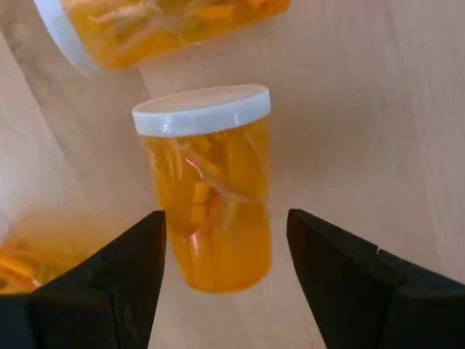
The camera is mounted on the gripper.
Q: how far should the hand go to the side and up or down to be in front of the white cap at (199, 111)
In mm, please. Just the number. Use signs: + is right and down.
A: -10, -41
